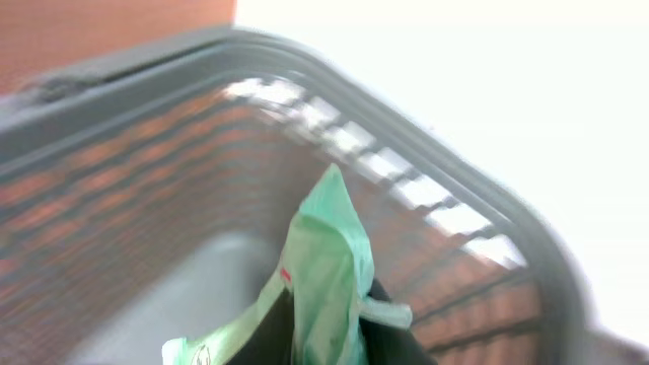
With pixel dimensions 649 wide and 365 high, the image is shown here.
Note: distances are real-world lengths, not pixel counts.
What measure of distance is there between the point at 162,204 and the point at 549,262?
29.5 cm

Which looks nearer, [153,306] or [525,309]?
[525,309]

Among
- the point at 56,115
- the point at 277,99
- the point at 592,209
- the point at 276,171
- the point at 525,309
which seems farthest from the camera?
the point at 592,209

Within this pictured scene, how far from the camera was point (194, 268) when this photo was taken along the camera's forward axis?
1.212 feet

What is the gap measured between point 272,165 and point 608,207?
0.44 metres

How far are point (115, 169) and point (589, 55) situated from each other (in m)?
0.46

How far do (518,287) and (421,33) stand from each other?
0.32m

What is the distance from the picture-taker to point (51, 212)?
0.19 meters

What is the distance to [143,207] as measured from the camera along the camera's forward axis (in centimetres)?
25.9

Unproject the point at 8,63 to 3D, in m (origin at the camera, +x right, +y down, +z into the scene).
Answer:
(-0.362, -0.136, 0.372)

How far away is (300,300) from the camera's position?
0.08 metres

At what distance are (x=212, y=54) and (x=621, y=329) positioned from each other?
0.71 meters

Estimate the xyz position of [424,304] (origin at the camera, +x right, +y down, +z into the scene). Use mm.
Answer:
(84, 105, 284)

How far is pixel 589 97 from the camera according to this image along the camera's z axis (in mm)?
369

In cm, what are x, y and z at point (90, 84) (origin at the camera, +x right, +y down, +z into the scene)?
(-13.0, -5.4, 17.9)

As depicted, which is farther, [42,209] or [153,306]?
[153,306]

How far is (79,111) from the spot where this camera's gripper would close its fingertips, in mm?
170

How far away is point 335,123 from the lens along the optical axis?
10.40 inches

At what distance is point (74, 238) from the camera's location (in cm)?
21.7

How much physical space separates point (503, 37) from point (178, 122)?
1.179 feet

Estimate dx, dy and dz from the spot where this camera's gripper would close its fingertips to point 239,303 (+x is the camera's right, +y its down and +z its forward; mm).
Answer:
(-96, 100, 270)

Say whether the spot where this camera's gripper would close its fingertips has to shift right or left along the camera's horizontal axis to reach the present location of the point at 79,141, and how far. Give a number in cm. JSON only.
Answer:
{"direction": "left", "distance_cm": 13.8}

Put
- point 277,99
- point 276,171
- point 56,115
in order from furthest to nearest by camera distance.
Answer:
point 276,171 → point 277,99 → point 56,115

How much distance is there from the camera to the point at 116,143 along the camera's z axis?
20.5 centimetres

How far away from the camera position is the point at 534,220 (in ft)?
0.73

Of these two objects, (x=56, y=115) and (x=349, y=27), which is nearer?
(x=56, y=115)

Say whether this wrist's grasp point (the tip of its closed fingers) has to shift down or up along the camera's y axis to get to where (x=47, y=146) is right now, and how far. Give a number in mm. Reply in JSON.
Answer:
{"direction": "up", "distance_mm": 53}
